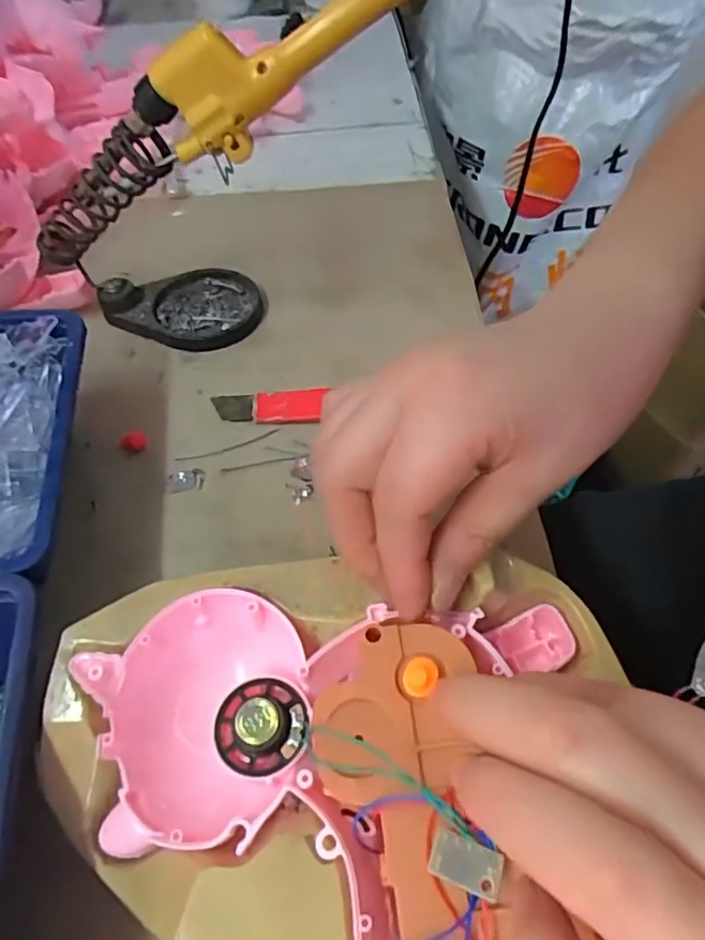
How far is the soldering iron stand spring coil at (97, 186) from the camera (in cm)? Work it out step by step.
Opposite edges: (165, 141), (39, 268)
Real span ≈ 9.6 cm
Span in the image = √((165 - 39)² + (268 - 141)²) = 179 px
Focal length ≈ 600 px
Distance = focal length × real span / span in the image = 600 × 9.6 / 179 = 32.2 cm
